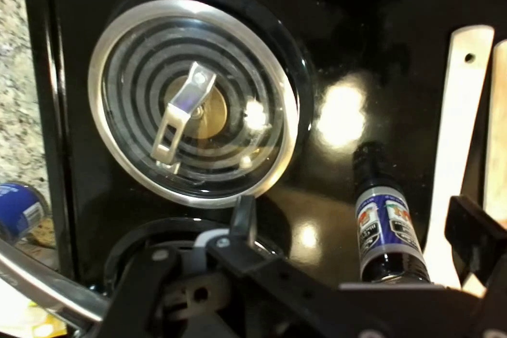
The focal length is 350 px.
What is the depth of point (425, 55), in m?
0.261
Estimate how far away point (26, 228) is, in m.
0.416
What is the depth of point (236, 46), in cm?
26.1
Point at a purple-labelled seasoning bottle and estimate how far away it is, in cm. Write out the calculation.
Pixel: (385, 222)
Opposite edges: (357, 224), (408, 209)
Size in pixels = sqrt((408 - 357)**2 + (224 - 209)**2) = 53 px
True size ~ 4.3 cm
Depth = focal length * true size / size in pixels = 350 * 4.3 / 53 = 28.4 cm
